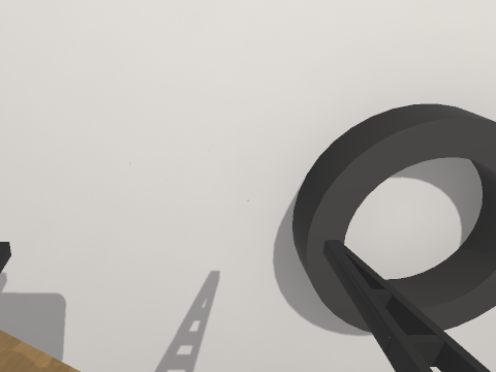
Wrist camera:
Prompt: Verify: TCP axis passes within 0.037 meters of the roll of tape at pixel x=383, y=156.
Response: nope

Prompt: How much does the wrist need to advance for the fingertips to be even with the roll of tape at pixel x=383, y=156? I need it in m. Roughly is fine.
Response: 0.05 meters

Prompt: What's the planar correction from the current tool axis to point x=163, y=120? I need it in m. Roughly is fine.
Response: left 0.00 meters / up 0.02 meters

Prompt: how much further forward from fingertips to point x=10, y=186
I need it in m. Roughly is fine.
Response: 0.07 meters

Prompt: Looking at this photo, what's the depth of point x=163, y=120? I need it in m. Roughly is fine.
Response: 0.19 meters

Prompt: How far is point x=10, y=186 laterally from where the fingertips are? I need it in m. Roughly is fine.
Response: left 0.07 meters

